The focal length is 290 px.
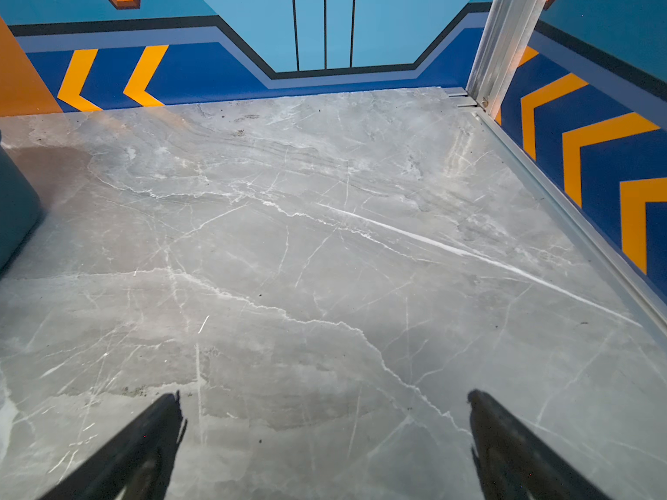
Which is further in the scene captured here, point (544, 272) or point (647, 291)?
point (647, 291)

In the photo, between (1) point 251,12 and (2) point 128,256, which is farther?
(1) point 251,12

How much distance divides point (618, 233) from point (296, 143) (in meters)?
0.331

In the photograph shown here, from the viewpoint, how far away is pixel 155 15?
325 millimetres

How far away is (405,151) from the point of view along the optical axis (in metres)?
0.307

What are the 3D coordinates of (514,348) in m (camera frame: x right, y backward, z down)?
(0.110, -0.182, 0.056)

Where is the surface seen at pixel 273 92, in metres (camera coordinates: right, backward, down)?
(-0.087, -0.407, -0.209)

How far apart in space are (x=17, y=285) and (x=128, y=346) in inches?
4.11

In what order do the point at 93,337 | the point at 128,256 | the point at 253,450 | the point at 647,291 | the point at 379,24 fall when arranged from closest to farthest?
the point at 253,450 → the point at 93,337 → the point at 128,256 → the point at 647,291 → the point at 379,24

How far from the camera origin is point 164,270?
0.210 meters

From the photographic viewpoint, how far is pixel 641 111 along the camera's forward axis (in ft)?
0.858

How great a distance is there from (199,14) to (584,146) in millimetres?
452

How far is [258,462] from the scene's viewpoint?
14.4cm

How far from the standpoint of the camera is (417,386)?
0.551 feet

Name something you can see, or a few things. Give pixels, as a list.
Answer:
- metal rail (593, 241)

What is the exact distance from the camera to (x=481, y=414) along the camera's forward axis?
91 mm

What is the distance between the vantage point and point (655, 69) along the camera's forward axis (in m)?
0.249

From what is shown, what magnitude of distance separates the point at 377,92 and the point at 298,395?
362 millimetres
